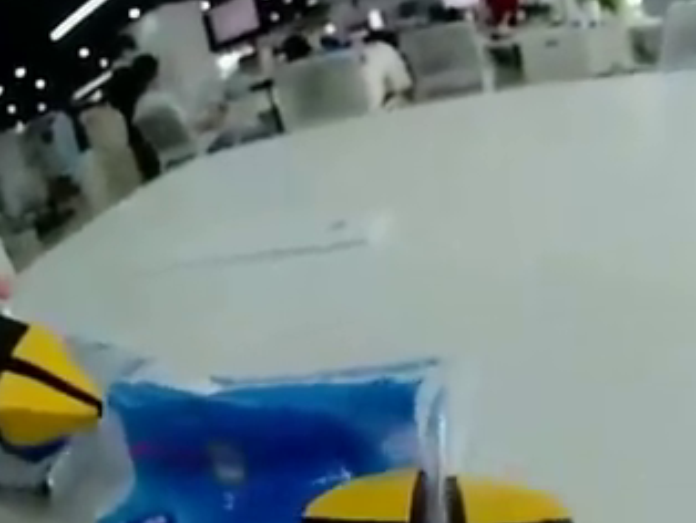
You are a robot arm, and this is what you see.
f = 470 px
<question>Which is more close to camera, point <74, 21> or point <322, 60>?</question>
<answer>Point <322, 60></answer>
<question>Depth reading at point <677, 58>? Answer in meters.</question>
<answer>~1.69m</answer>
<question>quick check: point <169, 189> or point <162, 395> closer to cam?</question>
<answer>Point <162, 395></answer>
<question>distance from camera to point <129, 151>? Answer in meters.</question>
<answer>~3.73m</answer>
